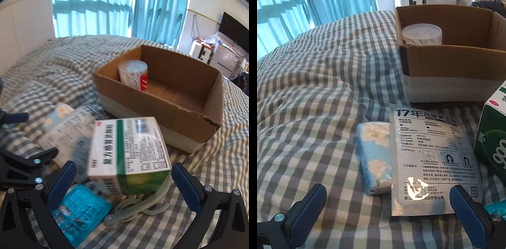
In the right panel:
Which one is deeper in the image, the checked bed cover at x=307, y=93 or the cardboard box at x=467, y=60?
The checked bed cover
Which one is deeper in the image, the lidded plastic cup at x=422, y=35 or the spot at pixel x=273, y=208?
The lidded plastic cup at x=422, y=35
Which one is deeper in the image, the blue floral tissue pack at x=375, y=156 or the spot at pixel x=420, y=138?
The spot at pixel x=420, y=138
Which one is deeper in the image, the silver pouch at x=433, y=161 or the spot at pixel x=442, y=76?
The spot at pixel x=442, y=76
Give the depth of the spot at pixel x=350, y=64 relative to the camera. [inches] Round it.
11in
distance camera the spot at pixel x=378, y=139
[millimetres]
147mm
